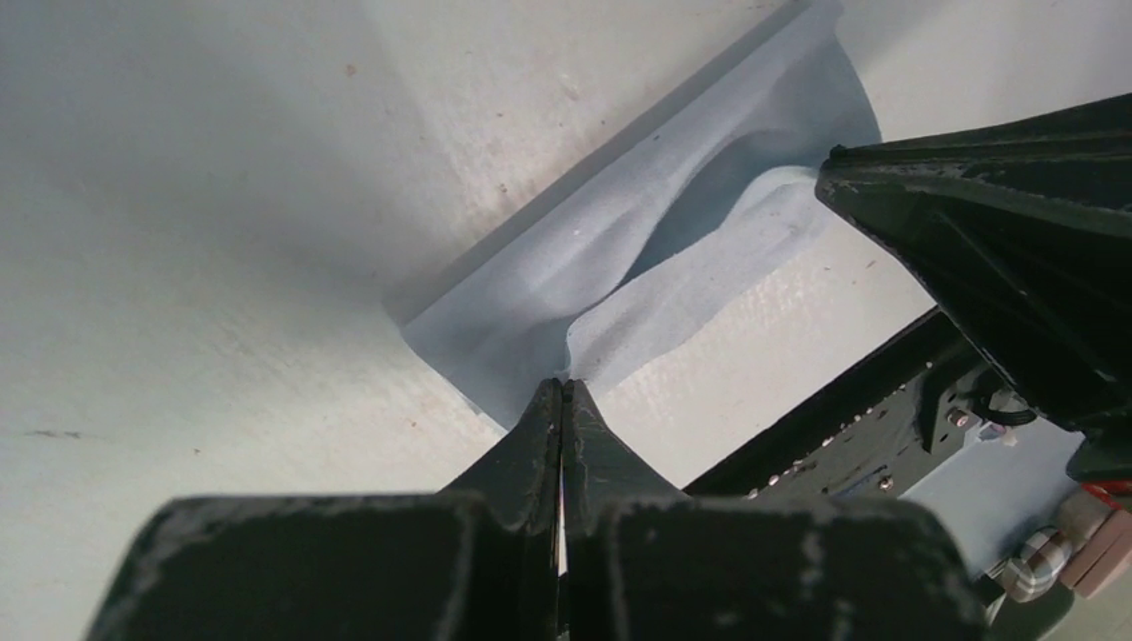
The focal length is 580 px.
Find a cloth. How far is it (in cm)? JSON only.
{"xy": [697, 212], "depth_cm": 16.3}
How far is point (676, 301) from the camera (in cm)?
18.0
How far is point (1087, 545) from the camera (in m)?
0.586
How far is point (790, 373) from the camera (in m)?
0.236
